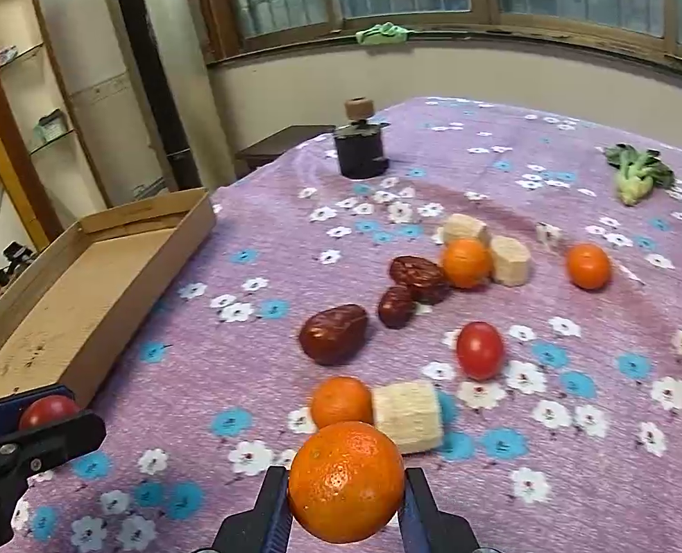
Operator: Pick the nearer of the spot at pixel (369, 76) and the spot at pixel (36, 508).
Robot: The spot at pixel (36, 508)
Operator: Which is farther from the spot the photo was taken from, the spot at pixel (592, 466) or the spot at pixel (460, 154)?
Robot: The spot at pixel (460, 154)
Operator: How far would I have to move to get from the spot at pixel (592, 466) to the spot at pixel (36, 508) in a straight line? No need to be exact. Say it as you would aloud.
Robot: Thirty-two centimetres
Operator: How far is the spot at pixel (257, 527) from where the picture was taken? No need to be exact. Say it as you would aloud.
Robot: Eight centimetres
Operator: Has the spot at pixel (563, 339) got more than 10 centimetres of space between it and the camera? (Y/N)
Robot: Y
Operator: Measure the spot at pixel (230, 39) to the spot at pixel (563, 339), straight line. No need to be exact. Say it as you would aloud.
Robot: Two hundred twenty-three centimetres
